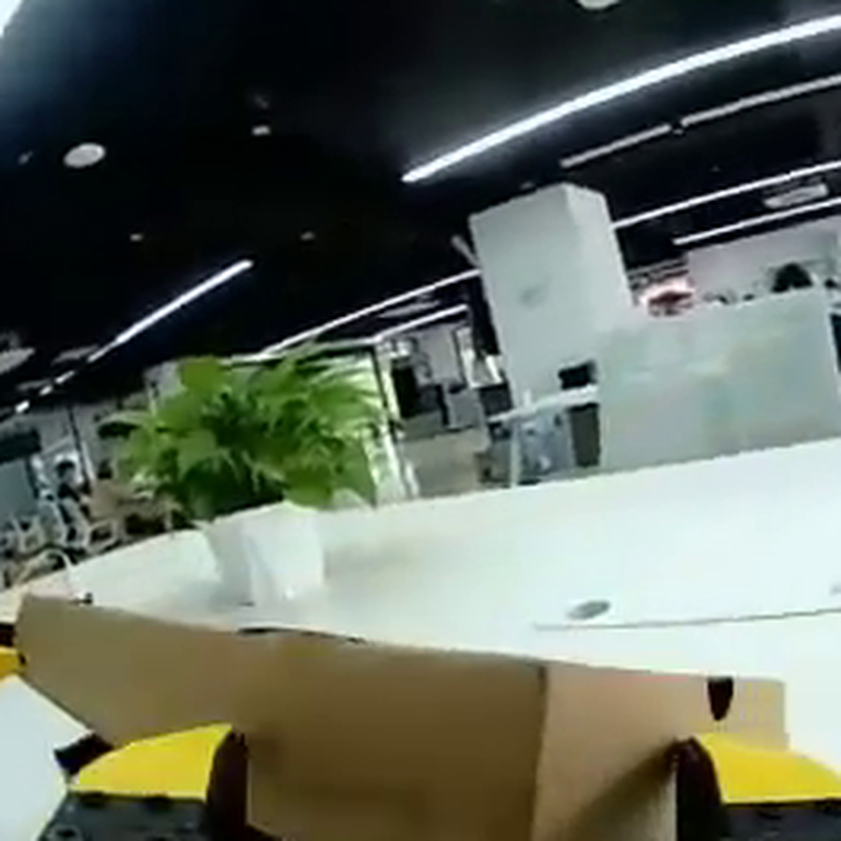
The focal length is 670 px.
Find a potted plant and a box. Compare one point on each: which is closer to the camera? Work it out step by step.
Potted plant: at (252, 445), depth ≈ 78.4 cm
Box: at (487, 794), depth ≈ 8.4 cm
Depths: 8.4 < 78.4
Answer: box
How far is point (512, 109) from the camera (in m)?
3.73
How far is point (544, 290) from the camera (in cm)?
579.8
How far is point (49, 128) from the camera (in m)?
2.54
